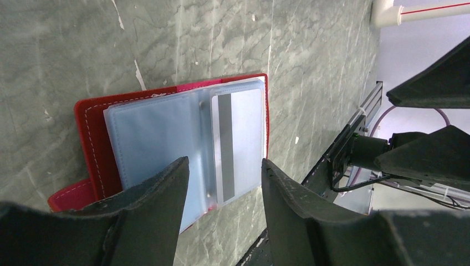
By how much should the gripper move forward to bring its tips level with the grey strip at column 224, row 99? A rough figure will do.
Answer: 5 cm
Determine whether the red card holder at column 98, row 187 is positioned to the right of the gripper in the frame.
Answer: no
